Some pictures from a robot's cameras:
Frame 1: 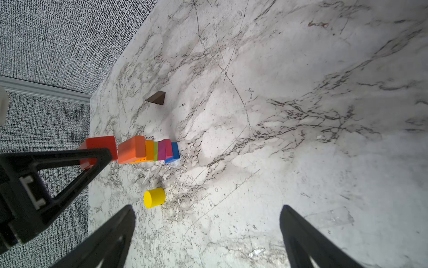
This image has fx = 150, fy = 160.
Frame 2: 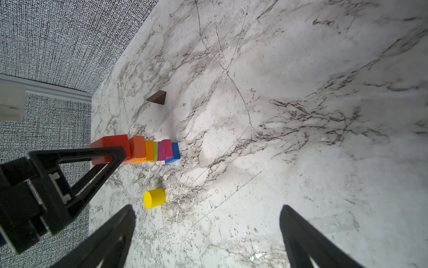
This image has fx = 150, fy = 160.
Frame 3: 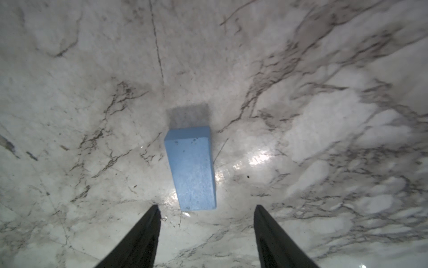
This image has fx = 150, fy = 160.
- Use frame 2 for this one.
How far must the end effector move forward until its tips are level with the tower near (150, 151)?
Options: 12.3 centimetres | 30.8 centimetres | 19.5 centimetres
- 12.3 centimetres
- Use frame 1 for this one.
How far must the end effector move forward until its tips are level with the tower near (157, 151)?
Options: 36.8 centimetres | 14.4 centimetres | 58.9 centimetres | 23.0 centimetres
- 14.4 centimetres
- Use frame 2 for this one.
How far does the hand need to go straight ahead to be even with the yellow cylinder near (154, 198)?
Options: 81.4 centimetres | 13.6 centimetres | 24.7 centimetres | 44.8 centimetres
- 13.6 centimetres
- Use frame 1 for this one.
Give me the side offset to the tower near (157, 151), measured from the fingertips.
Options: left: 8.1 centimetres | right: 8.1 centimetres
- left: 8.1 centimetres
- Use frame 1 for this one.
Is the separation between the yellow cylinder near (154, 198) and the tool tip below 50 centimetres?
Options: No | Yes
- Yes
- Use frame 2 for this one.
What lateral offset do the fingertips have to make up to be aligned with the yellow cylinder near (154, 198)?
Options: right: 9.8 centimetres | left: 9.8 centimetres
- left: 9.8 centimetres
